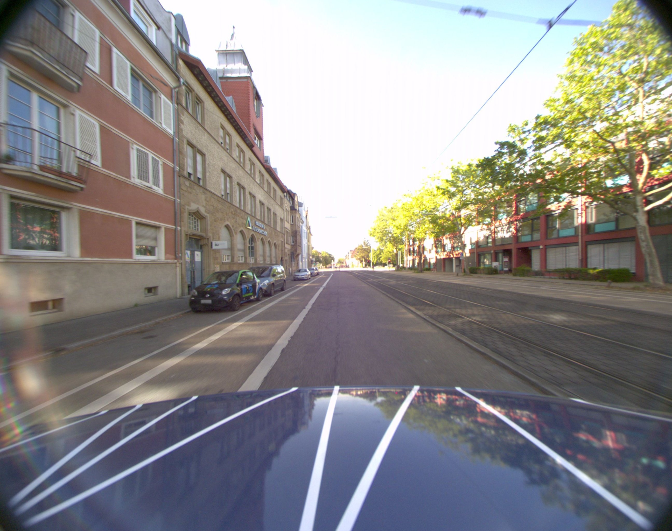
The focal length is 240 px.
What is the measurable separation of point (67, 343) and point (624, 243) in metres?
29.4

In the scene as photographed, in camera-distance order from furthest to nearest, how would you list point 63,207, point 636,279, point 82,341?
point 636,279
point 63,207
point 82,341

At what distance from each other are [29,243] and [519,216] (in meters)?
35.7

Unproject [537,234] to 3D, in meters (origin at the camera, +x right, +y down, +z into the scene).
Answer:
(22.82, -3.87, 26.95)

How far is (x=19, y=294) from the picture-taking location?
6035 millimetres

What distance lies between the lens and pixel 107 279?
27.4 ft

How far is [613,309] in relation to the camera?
8.05m

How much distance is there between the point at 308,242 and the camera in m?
61.7

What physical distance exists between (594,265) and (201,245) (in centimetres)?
2938

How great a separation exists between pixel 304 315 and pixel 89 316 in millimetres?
7006

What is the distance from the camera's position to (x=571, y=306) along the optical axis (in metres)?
8.13

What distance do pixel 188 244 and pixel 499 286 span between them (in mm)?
21145

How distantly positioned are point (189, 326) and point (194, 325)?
0.70 ft

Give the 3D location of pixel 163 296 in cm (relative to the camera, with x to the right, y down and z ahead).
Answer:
(-807, 133, 1096)

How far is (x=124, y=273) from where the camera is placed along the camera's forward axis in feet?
29.6

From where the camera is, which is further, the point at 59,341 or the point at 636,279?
the point at 636,279

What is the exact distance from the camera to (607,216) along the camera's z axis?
1971 cm

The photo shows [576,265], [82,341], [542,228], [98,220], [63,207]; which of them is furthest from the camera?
[542,228]

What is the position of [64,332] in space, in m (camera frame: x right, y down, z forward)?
(-7.40, 1.73, 6.40)

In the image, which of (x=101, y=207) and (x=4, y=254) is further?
(x=101, y=207)

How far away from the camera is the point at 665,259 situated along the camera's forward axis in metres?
14.8

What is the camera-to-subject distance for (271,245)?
1154 inches

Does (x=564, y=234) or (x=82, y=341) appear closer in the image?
(x=82, y=341)
